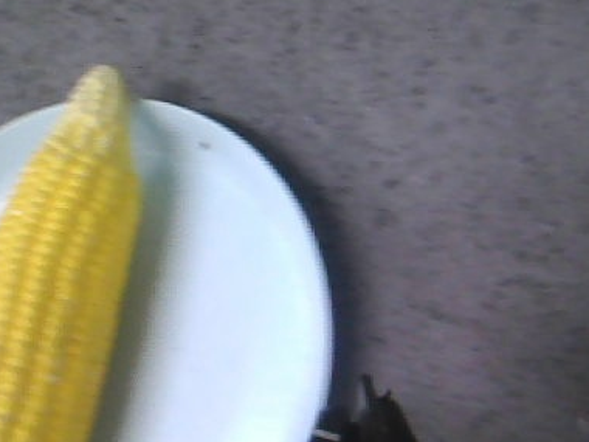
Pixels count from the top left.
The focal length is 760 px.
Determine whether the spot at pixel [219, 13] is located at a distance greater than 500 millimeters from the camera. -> No
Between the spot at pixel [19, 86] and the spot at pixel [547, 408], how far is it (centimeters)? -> 23.2 centimeters
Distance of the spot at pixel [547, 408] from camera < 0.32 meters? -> Yes
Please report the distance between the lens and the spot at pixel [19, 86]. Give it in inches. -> 12.3 inches
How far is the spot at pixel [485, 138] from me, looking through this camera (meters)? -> 0.241 meters
